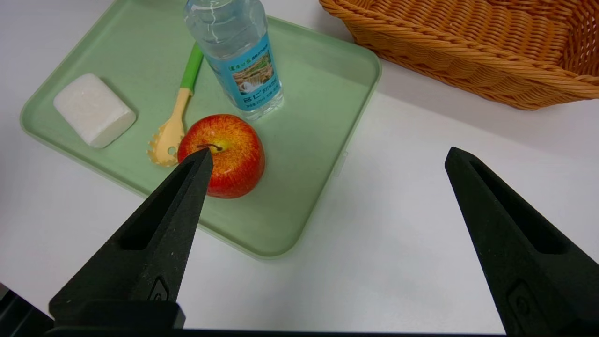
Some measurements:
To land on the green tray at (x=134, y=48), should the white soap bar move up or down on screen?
Up
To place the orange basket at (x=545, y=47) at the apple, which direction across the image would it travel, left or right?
Left
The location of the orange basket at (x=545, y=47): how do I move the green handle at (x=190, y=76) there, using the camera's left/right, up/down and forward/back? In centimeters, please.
Right by 41.1 cm; up by 2.7 cm; back by 2.2 cm
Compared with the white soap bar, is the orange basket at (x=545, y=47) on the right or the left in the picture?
Right
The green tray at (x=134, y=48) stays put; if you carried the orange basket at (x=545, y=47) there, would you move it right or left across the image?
Left
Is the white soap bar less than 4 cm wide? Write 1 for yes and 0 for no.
0
